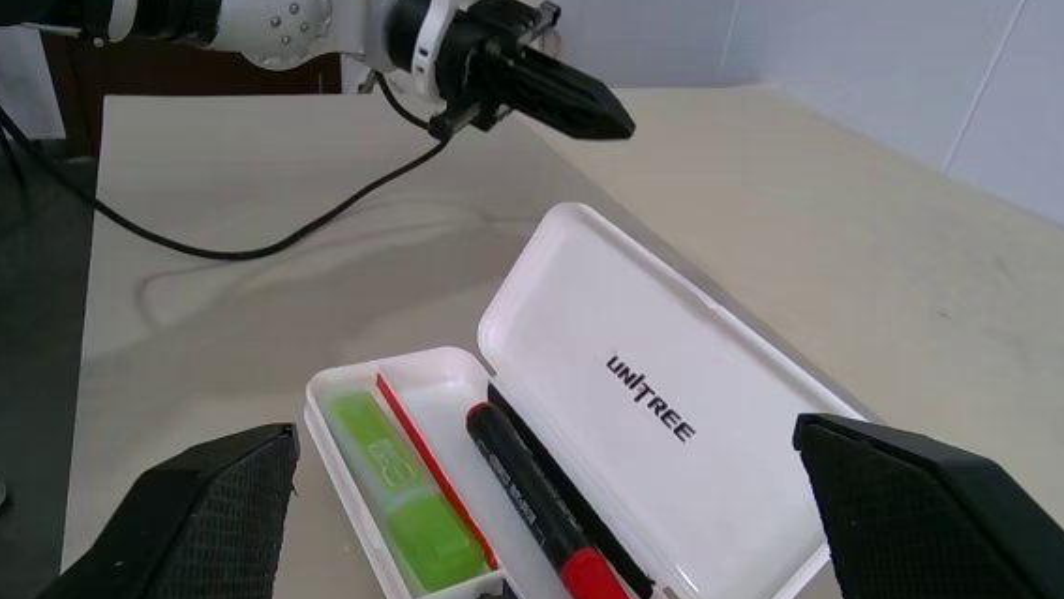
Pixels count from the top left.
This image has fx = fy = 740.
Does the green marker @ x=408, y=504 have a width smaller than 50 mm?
yes
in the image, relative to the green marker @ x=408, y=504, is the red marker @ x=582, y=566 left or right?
right
